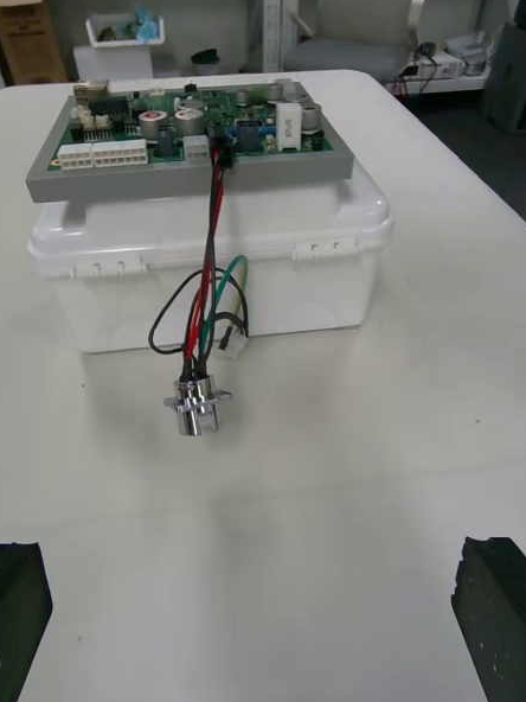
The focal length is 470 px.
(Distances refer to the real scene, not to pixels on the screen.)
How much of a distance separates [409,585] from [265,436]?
121 millimetres

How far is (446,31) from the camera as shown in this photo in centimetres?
276.7

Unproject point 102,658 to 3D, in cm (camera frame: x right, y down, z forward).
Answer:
(-7.6, 14.7, 22.0)

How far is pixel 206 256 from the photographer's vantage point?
0.269m

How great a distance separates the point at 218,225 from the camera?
11.84 inches

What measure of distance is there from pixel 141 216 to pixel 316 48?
2029 millimetres

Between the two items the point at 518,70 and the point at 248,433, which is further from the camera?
the point at 518,70

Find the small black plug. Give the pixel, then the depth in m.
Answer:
[222,152], 0.270 m

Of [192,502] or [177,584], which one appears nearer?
[177,584]

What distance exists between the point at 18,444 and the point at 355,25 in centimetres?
223.6

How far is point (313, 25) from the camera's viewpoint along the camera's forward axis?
2.116 meters

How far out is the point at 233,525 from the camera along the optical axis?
268mm

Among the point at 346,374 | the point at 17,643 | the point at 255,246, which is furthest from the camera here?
the point at 346,374

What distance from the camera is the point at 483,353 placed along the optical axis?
367 millimetres

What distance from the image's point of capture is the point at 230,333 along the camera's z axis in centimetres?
36.3

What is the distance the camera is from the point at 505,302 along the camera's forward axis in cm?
41.4

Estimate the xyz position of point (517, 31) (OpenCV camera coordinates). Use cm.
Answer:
(128.4, -161.6, 230.0)

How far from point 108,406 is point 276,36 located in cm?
263.0
